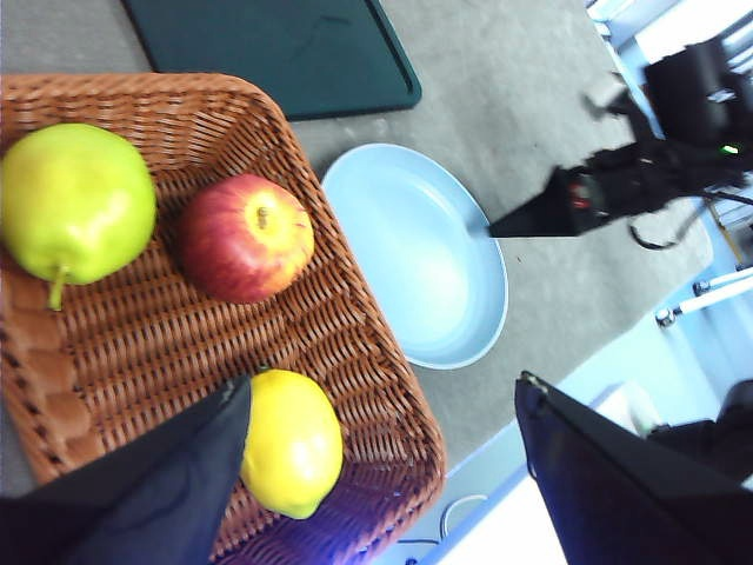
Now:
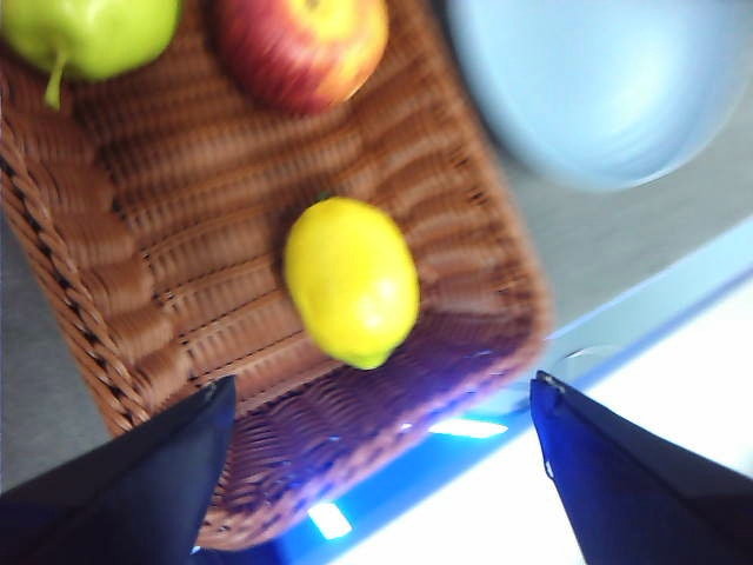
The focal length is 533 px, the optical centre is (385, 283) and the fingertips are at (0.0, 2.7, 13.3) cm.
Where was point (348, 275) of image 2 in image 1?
[289, 433]
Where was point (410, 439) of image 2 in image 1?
out of view
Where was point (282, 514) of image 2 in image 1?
out of view
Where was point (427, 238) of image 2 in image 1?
[340, 399]
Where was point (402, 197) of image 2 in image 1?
[318, 365]
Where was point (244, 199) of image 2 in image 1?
[187, 375]
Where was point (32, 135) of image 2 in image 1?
[26, 330]
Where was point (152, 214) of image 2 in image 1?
[108, 392]
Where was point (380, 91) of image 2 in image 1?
[302, 283]
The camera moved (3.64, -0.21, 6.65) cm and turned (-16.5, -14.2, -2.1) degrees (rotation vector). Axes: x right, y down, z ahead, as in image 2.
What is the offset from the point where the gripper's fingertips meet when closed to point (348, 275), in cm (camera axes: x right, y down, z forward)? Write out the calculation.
Match in image 1: (289, 433)
Lens distortion: small
Without the rotation = (289, 433) rotated by (16.5, 14.2, 2.1) degrees = (422, 273)
Parallax in x = 422 - 348 = 74 px
Pixels from centre = 422 - 385 = 37 px
Depth = (focal length · move right - pixels from centre · move ahead) / parallax = (533 · 3.64 - 37 · 6.65) / 74 = (1940.12 - 246.05) / 74 = 1694.07 / 74 = 22.9 cm
Right of the camera = (x - centre x) · depth / focal length = (348 - 385) · 22.9 / 533 = -1.6 cm
Down from the camera = (y - centre y) · depth / focal length = (275 - 283) · 22.9 / 533 = -0.3 cm
From the fingertips = (right, down, depth) - fingertips = (-1.6, -0.3, 22.9) - (0.0, 2.7, 13.3) = (-1.6, -3.0, 9.6) cm
If I closed now, would that point be between the fingertips? no
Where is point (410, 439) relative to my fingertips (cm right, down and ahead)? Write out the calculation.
Match in image 1: out of view, so can't triangulate
Depth by eye ≈ 22.8 cm
Right of the camera = (x - centre x) · depth / focal length = (410 - 385) · 22.8 / 533 = 1.1 cm
Down from the camera = (y - centre y) · depth / focal length = (439 - 283) · 22.8 / 533 = 6.7 cm
From the fingertips = (right, down, depth) - fingertips = (1.1, 6.7, 22.8) - (0.0, 2.7, 13.3) = (1.1, 4.0, 9.5) cm
If I closed now, would that point be between the fingertips? no
